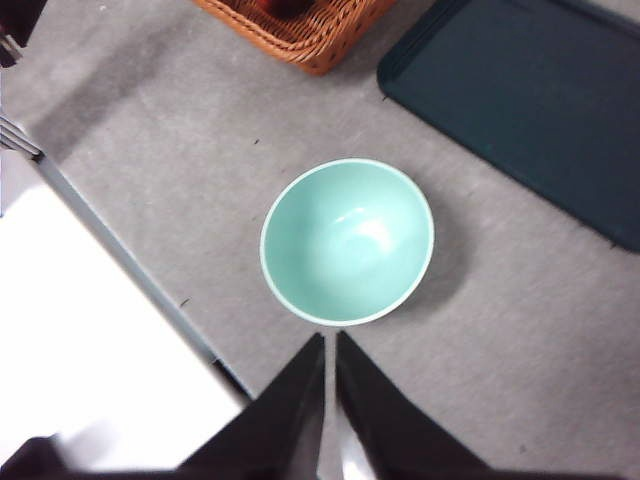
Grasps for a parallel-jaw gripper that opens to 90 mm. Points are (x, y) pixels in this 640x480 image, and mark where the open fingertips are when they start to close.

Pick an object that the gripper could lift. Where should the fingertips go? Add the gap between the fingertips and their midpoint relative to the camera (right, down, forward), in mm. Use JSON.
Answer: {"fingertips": [[269, 299], [343, 255]], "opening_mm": 64, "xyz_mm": [-16, 29, 336]}

